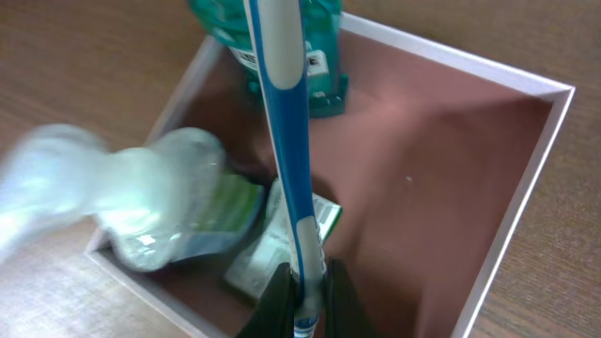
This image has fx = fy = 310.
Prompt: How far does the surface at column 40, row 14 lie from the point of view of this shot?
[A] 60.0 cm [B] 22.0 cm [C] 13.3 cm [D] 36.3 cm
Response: [D]

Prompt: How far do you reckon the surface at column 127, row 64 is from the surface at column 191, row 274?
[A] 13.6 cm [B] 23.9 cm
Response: [B]

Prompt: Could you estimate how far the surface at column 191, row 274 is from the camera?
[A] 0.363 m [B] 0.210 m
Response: [B]

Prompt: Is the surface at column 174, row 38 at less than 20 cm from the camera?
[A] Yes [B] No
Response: [B]

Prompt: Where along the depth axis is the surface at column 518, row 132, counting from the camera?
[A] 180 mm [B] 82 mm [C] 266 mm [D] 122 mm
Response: [A]

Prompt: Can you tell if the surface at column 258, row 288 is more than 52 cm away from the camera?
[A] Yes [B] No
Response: [B]

